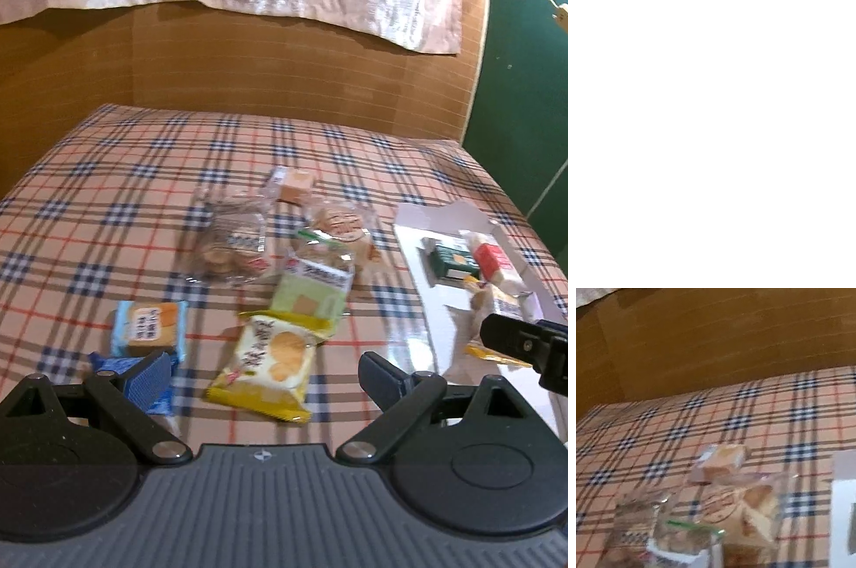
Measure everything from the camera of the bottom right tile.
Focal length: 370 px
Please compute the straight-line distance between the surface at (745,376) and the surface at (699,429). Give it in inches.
13.9 inches
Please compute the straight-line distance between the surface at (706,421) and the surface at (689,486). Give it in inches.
6.8 inches
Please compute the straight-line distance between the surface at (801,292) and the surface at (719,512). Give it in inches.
25.8 inches
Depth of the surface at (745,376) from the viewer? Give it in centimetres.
90.4 centimetres
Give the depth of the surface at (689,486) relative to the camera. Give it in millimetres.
452 millimetres
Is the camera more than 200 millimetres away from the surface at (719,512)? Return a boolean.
true
